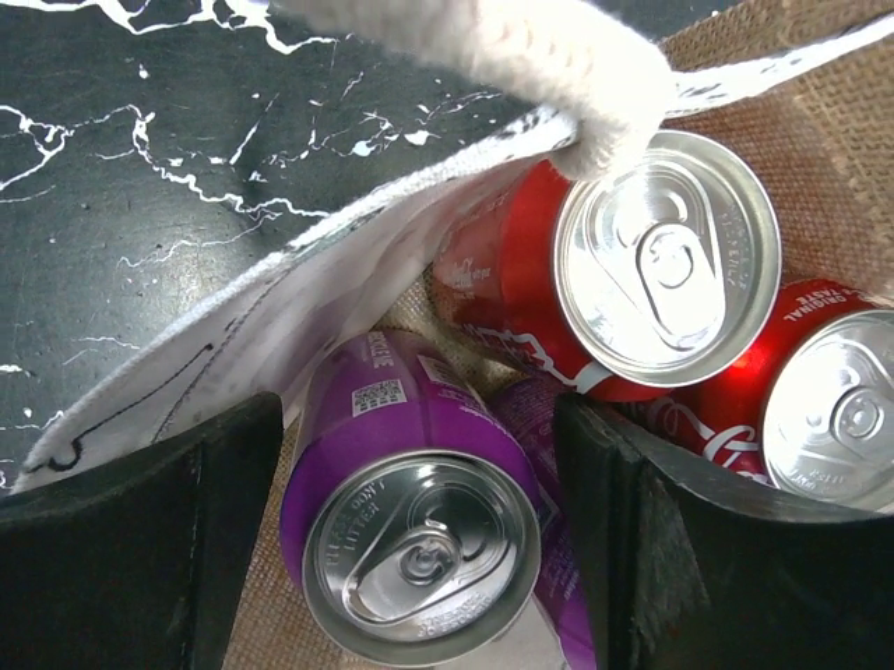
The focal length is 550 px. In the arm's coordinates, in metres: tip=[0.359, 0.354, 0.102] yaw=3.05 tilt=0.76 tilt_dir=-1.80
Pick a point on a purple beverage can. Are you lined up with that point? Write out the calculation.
Purple beverage can: at (411, 538)
Going straight down, the gripper lands at: (418, 401)
Gap right in the picture ~ -0.005 m
Gap up in the picture ~ -0.020 m
Picture right, in the arm's axes = (cos(yaw), sin(yaw)) = (cos(3.05), sin(3.05)) = (-0.996, 0.091)
Picture up, in the arm's axes = (-sin(yaw), cos(yaw)) = (-0.091, -0.996)
Move = gap right * picture right + gap up * picture up = -0.005 * (-0.996, 0.091) + (-0.020) * (-0.091, -0.996) = (0.007, 0.019) m
Target = tip + move = (0.359, 0.354) + (0.007, 0.019) = (0.366, 0.373) m
Length of the move = sqrt(0.007**2 + 0.019**2) = 0.02025 m
Lined up (within 0.02 m)? 0.02025 >= 0.02, so no
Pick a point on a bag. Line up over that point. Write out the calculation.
Bag: at (802, 101)
Going straight down, the gripper lands at: (418, 401)
Gap right in the picture ~ 0.070 m
Gap up in the picture ~ 0.069 m
Picture right, in the arm's axes = (cos(yaw), sin(yaw)) = (cos(3.05), sin(3.05)) = (-0.996, 0.091)
Picture up, in the arm's axes = (-sin(yaw), cos(yaw)) = (-0.091, -0.996)
Move = gap right * picture right + gap up * picture up = 0.070 * (-0.996, 0.091) + 0.069 * (-0.091, -0.996) = (-0.076, -0.062) m
Target = tip + move = (0.359, 0.354) + (-0.076, -0.062) = (0.283, 0.292) m
Length of the move = sqrt((-0.076)**2 + (-0.062)**2) = 0.098 m
Lined up before moving (within 0.02 m)? 0.098 >= 0.02, so no
